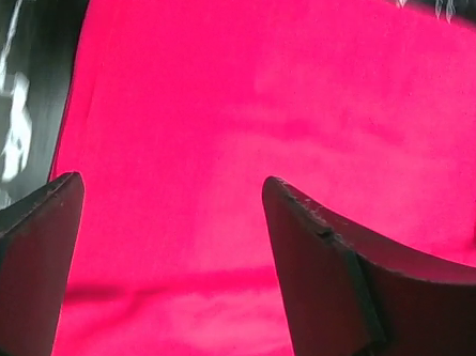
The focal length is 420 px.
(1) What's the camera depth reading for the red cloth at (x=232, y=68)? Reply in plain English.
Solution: Maybe 25.5 centimeters.
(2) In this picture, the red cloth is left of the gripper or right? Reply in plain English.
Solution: The answer is right.
